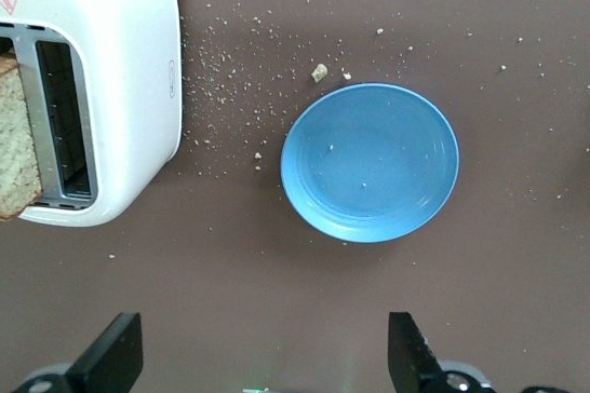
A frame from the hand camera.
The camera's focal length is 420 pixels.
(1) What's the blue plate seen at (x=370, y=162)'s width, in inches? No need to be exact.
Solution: 8 in.
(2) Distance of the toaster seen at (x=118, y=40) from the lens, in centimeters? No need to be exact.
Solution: 30 cm.
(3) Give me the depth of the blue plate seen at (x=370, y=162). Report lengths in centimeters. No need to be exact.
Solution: 48 cm.
